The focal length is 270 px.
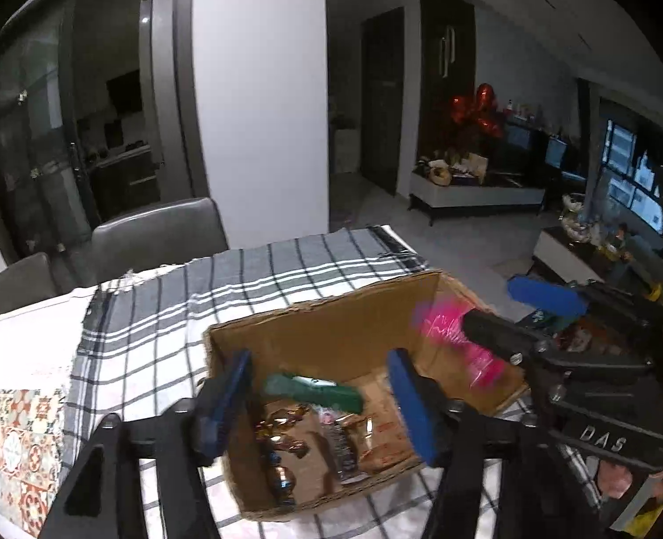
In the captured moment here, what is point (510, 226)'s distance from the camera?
2415mm

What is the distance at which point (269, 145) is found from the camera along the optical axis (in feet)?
3.770

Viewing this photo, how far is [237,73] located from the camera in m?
0.898

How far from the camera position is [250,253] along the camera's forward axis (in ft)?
1.839

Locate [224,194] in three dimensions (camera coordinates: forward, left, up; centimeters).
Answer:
(121.0, 51.1, 37.0)

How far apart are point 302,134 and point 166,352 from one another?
1.134m

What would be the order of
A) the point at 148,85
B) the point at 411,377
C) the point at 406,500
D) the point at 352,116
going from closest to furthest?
the point at 411,377 < the point at 406,500 < the point at 148,85 < the point at 352,116

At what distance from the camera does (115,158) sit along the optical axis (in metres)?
2.185

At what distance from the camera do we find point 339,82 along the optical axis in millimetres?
2928

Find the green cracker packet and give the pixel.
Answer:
[315,390]

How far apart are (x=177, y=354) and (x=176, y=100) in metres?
1.175

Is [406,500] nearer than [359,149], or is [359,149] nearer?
[406,500]

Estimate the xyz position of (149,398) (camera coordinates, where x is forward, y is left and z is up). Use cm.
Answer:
(27.8, 24.6, -17.2)

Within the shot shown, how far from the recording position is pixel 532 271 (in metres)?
1.704

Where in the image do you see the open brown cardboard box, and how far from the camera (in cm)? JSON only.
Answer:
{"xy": [323, 319], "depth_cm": 23.4}

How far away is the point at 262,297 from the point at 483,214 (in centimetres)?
278.9

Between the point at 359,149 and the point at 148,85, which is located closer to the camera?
the point at 148,85

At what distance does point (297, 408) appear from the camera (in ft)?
0.921

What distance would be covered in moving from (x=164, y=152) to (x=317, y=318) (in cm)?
142.0
